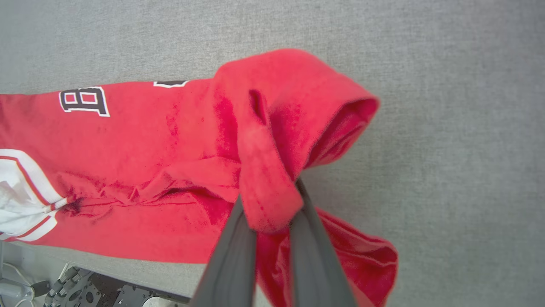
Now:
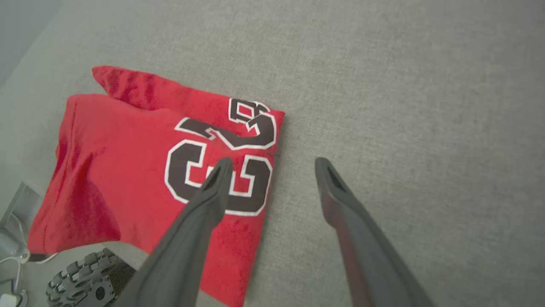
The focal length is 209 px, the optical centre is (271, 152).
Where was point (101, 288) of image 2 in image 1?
[89, 293]
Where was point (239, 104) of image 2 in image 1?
[68, 94]
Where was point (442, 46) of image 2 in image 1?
out of view
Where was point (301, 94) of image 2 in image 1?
[115, 65]
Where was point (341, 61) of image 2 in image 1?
[142, 19]
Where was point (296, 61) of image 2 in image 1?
[108, 34]
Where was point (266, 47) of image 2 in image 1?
[84, 30]
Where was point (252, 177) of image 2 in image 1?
moved
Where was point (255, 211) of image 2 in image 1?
moved
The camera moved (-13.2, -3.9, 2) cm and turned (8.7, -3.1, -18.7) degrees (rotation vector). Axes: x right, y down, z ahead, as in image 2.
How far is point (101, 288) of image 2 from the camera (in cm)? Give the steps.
Same point in image 1: (89, 293)
Lens distortion: too large to triangulate
Estimated depth ≈ 40.2 cm
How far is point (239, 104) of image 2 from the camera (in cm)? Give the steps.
Same point in image 1: (68, 94)
Lens distortion: too large to triangulate
Estimated depth ≈ 19.3 cm
